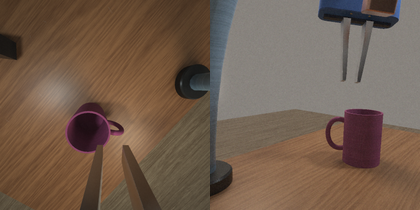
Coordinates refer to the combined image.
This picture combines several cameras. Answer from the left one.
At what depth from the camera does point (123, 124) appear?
11.01 inches

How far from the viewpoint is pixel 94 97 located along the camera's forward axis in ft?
0.852

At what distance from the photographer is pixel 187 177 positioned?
1.520 metres

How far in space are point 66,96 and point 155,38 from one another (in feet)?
0.868

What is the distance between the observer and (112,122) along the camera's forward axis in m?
0.243

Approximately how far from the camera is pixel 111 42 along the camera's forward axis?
0.243 meters

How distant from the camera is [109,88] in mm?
260

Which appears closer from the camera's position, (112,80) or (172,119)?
(112,80)

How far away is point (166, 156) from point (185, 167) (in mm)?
370

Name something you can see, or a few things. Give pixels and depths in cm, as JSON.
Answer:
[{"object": "mug", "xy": [90, 128], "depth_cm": 26.8}]

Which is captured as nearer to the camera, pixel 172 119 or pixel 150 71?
pixel 150 71

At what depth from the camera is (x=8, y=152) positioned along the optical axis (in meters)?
0.260

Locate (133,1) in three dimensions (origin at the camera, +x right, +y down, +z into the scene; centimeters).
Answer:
(6.7, -23.9, 23.3)

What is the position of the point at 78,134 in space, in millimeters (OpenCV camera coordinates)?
(-56, 63, 216)

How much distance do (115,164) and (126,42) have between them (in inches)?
13.08

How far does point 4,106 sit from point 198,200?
2687 millimetres

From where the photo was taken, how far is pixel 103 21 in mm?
234

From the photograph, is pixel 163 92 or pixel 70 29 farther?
pixel 163 92
